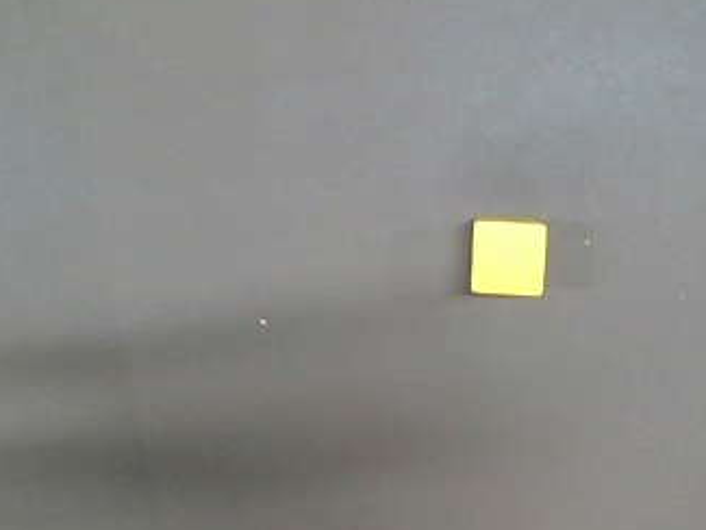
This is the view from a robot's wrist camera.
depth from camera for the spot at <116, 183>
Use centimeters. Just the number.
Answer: 65.1
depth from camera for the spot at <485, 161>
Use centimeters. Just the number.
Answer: 60.7
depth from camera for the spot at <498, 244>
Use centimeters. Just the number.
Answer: 56.4
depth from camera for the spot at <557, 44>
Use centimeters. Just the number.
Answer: 58.9
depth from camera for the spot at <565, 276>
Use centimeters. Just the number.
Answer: 60.6
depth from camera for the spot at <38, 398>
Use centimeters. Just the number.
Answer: 68.2
